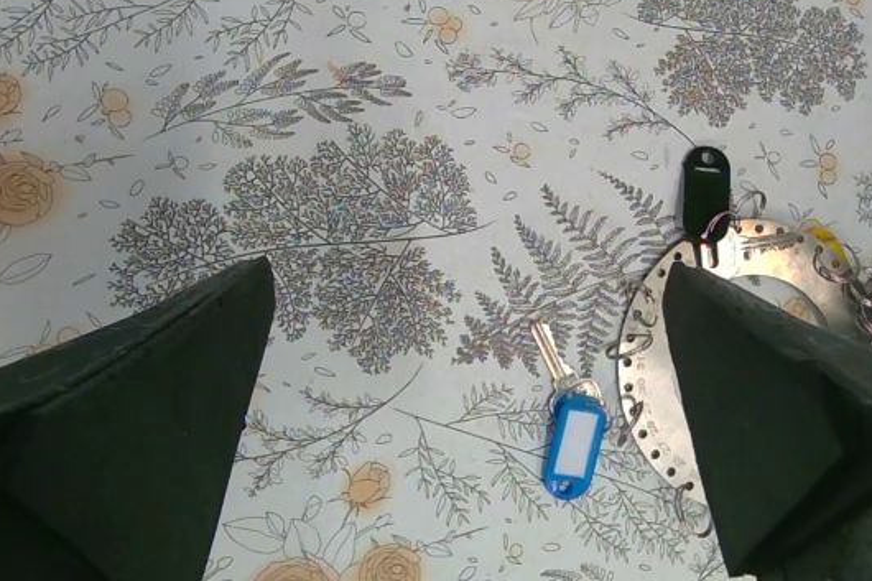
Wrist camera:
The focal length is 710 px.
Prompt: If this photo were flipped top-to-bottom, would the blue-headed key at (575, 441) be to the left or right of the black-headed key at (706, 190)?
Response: Left

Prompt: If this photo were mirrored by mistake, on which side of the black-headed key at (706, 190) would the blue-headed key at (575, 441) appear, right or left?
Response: Right

